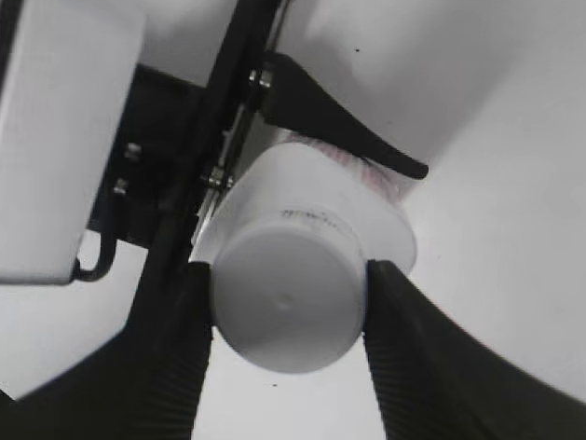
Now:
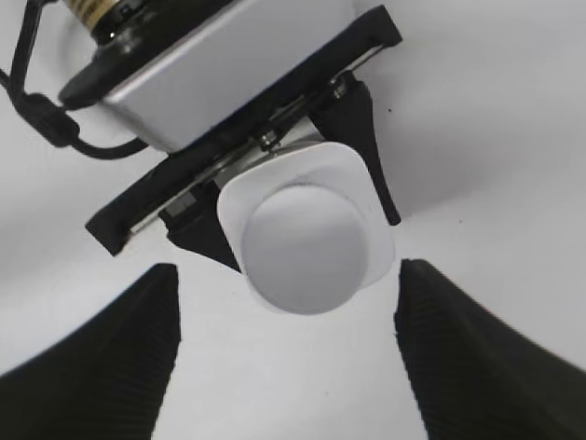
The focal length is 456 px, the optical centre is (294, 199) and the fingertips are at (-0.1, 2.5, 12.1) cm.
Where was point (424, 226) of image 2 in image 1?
[459, 157]
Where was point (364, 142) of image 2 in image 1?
[325, 114]
